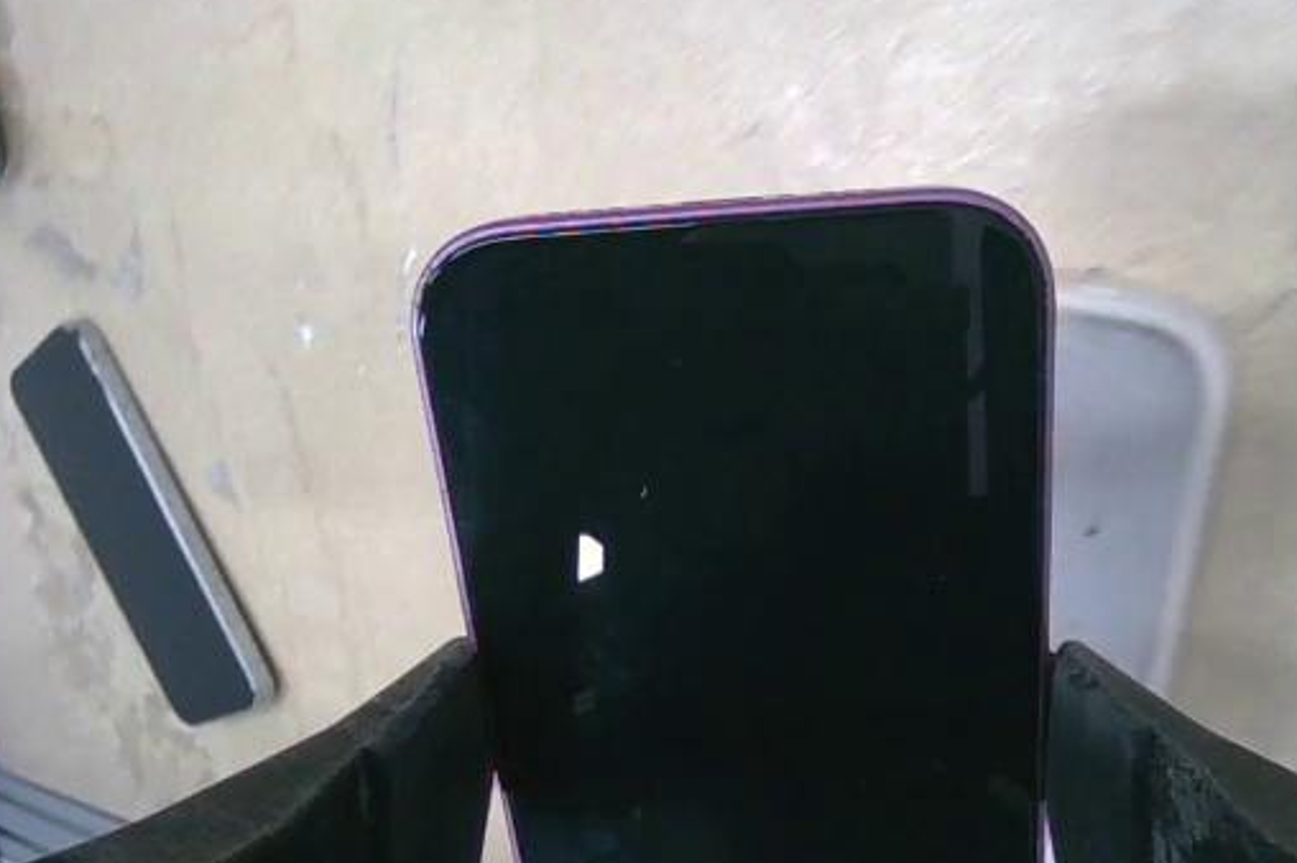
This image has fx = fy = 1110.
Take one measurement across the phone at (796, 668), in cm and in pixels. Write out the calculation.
Real size ~ 6.8 cm
Opposite edges: (481, 668), (1042, 668)
Apparent size = 1042 - 481 = 561 px
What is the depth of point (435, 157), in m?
0.26
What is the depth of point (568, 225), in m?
0.12
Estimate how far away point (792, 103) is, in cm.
20.2
